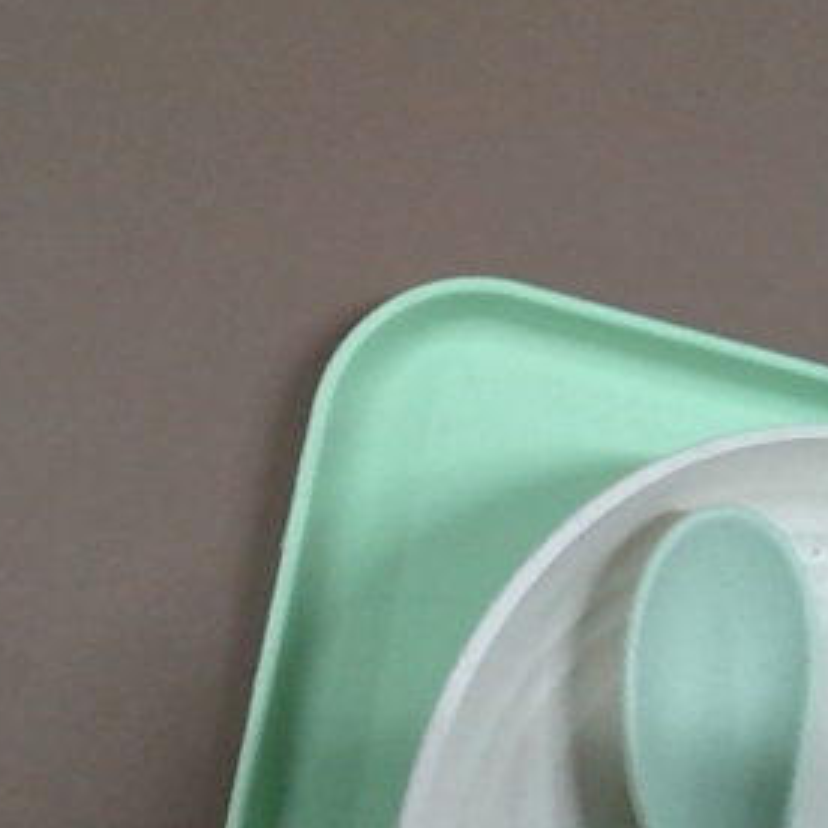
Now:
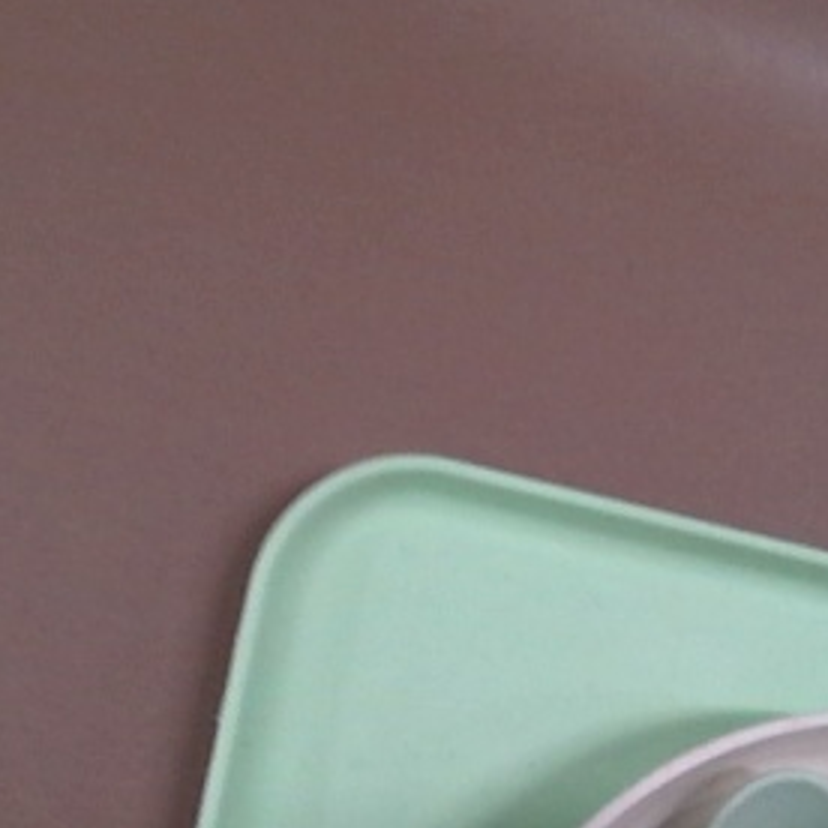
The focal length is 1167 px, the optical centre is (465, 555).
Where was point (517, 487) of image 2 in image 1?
[584, 311]
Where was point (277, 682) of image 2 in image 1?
[340, 513]
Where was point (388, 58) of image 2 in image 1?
out of view
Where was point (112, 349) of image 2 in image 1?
[158, 169]
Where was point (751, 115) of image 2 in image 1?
out of view
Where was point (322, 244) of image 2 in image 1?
[374, 60]
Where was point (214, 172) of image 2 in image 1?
out of view
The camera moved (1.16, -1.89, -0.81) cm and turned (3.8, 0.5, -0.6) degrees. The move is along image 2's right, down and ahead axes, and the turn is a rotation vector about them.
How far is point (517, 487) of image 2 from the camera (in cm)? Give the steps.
Match in image 1: (584, 311)
Lens distortion: small
Without the rotation = (584, 311) rotated by (-3.8, -0.5, 0.6) degrees = (575, 392)
Parallax in y = 392 - 487 = -95 px
Pixels from centre = 392 - 555 = -163 px
Depth = (focal length * move down - pixels from centre * move ahead) / parallax = (1167 * (-1.89) - (-163) * (-0.81)) / (-95) = (-2205.63 - 132.03) / (-95) = -2337.66 / (-95) = 24.6 cm
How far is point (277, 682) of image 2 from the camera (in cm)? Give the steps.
Match in image 1: (340, 513)
Lens distortion: small
Without the rotation = (340, 513) rotated by (-3.8, -0.5, 0.6) degrees = (330, 589)
Parallax in y = 589 - 682 = -93 px
Pixels from centre = 589 - 555 = 34 px
Depth = (focal length * move down - pixels from centre * move ahead) / parallax = (1167 * (-1.89) - 34 * (-0.81)) / (-93) = (-2205.63 - (-27.54)) / (-93) = -2178.09 / (-93) = 23.4 cm
